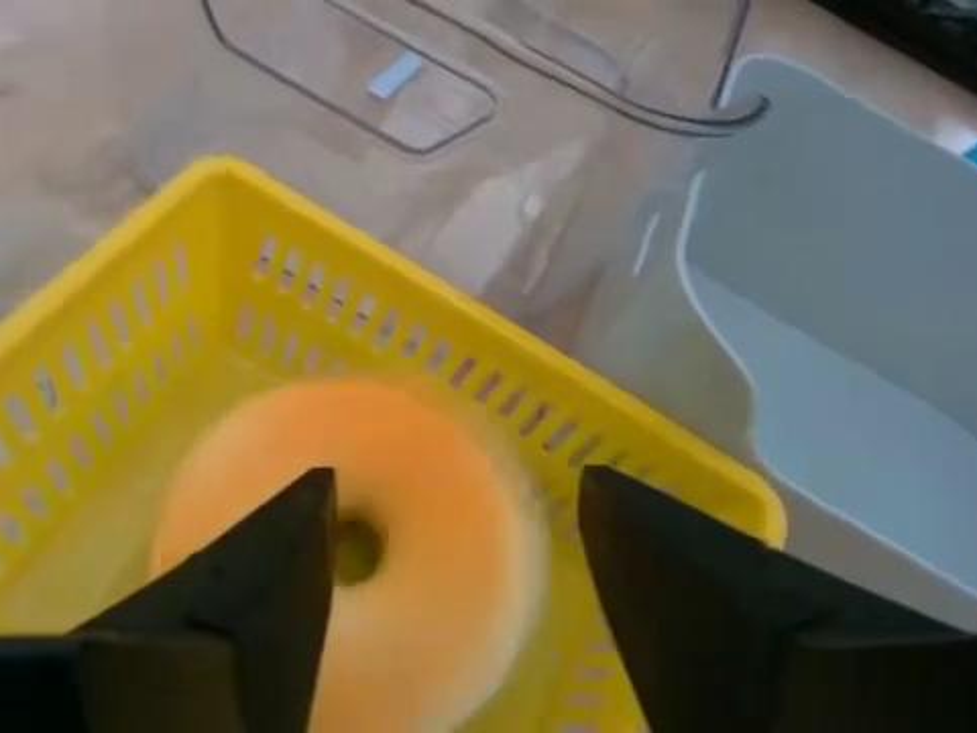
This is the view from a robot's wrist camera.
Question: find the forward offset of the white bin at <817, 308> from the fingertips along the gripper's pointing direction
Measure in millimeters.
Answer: 156

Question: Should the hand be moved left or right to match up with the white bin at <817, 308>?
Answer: right

